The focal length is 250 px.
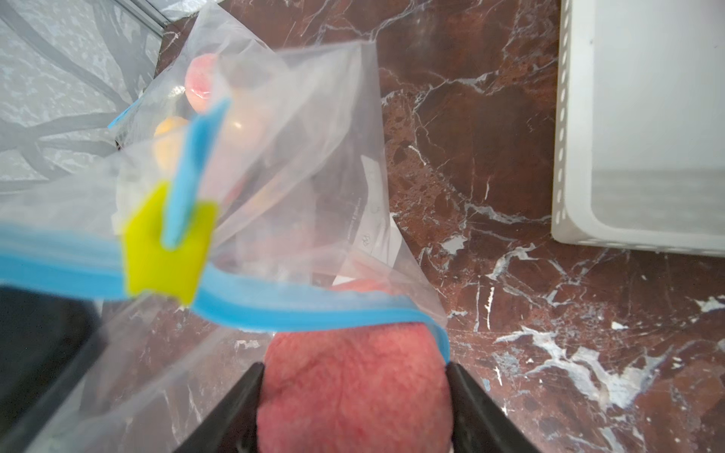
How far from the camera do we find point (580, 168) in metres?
0.13

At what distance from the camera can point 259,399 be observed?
0.276 ft

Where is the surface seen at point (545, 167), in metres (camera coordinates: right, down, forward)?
(0.159, -0.047, 0.211)

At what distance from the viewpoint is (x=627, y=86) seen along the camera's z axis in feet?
0.65

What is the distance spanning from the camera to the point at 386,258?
25.0cm

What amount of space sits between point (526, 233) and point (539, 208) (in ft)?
0.07

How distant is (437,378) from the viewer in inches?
3.11

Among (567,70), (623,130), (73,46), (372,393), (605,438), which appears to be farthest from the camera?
(73,46)

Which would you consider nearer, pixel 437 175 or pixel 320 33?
pixel 437 175

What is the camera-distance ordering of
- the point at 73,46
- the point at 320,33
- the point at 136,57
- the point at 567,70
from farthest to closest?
the point at 136,57 > the point at 73,46 > the point at 320,33 > the point at 567,70

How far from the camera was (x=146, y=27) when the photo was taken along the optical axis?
19.92 inches

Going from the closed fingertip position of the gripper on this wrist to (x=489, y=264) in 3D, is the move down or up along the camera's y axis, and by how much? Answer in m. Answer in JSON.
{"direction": "up", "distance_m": 0.022}

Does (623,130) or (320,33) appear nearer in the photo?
(623,130)

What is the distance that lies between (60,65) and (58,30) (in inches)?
1.96

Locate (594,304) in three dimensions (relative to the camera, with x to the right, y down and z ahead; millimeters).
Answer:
(176, 52, 185)

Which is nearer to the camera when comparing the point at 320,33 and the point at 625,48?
the point at 625,48

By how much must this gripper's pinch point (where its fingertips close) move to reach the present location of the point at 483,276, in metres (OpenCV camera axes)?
(0.109, -0.012, 0.120)

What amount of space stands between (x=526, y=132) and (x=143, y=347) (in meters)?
0.53

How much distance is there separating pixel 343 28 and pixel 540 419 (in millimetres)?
419

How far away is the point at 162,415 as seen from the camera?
33.0 centimetres

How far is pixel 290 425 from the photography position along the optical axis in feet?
0.23

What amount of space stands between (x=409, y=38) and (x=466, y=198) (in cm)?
18.3

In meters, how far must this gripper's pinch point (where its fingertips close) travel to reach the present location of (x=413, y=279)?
0.15

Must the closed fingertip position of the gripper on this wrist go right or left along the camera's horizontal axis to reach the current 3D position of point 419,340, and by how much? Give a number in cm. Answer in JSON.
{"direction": "right", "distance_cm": 2.1}

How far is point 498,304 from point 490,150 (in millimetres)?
126

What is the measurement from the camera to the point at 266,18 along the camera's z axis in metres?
0.38

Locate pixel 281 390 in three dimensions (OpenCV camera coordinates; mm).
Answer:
(-22, 47, 78)
